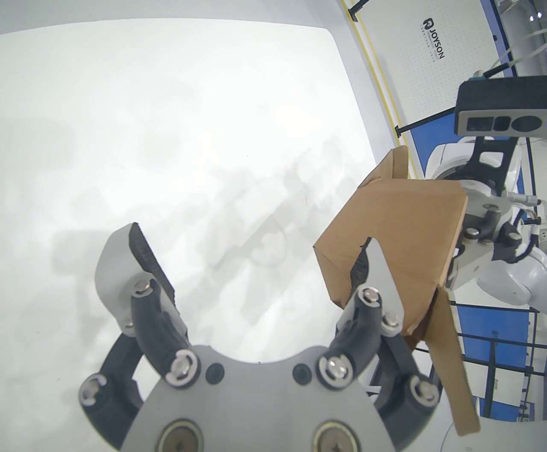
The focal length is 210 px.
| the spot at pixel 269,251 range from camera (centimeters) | 29.5 |
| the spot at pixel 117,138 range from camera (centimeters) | 18.5 |
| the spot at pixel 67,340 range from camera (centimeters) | 14.7 |
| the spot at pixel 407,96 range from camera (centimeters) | 225.5 |
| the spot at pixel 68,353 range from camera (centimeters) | 14.6 |
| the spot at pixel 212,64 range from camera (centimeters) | 25.7 |
